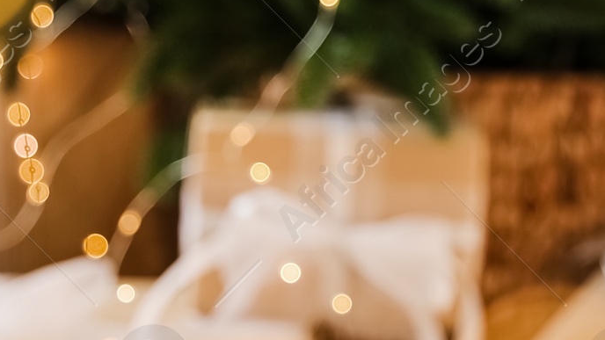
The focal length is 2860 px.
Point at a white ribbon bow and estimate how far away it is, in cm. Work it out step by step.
Pixel: (340, 264)
Edges: (180, 256), (480, 299)
Apparent size = sqrt((480 - 180)^2 + (299 - 256)^2) = 303 px
Physical size: about 18.5 cm
Distance from the camera = focal length * physical size / apparent size = 2860 * 18.5 / 303 = 174.6 cm
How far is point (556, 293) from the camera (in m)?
1.856
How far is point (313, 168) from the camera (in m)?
1.773
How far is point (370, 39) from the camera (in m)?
1.739
